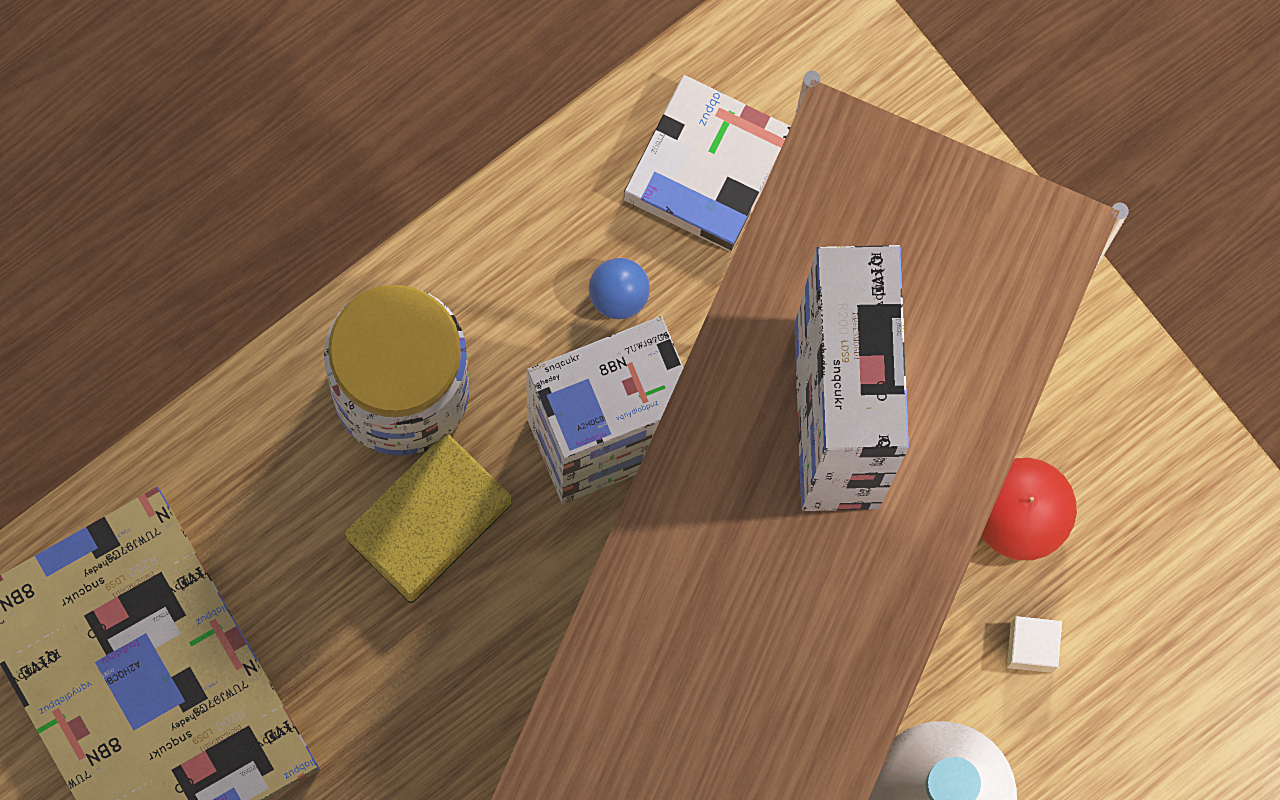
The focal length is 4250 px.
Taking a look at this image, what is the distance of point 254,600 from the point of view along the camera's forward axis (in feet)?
8.937

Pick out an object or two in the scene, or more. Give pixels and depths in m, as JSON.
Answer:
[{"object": "ball", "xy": [619, 288], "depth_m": 2.727}, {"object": "cube", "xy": [1034, 644], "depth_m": 2.700}]

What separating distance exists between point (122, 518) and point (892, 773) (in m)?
0.557

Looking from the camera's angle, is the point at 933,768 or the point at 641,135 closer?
the point at 933,768

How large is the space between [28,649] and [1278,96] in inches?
59.44

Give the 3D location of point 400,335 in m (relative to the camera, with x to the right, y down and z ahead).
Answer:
(-0.148, -0.040, 2.622)

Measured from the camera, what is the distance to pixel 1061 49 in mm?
3785

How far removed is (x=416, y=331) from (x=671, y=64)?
0.970ft

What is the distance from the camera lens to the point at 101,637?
106.16 inches

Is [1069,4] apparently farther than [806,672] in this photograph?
Yes

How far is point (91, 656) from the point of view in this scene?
2694 mm

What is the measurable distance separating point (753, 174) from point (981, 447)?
29.36 inches

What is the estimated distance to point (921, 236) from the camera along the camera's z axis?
205.5cm

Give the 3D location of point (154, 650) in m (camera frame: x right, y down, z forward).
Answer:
(-0.308, 0.159, 2.696)

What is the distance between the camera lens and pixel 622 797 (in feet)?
6.564

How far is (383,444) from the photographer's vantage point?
270.5 cm

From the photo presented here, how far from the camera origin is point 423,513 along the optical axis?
2.708 meters

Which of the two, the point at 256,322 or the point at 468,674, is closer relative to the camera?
the point at 468,674
